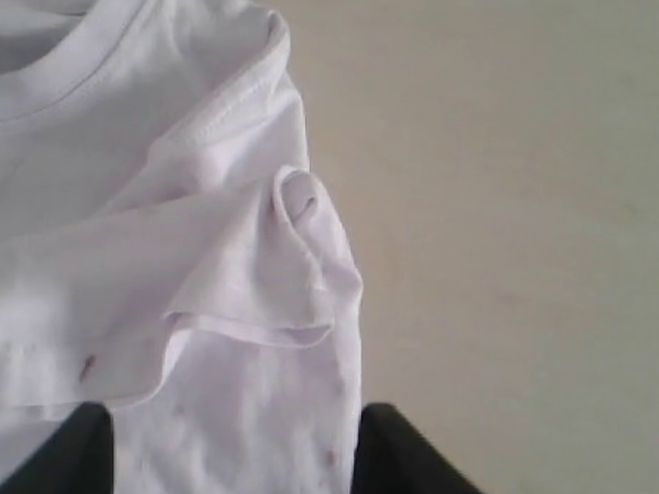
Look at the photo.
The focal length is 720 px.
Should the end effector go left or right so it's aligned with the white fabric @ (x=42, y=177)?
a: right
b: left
b: left

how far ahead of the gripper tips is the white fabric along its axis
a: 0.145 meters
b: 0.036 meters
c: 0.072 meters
a: 0.145 meters

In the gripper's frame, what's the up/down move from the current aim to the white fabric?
up: 0.011 meters

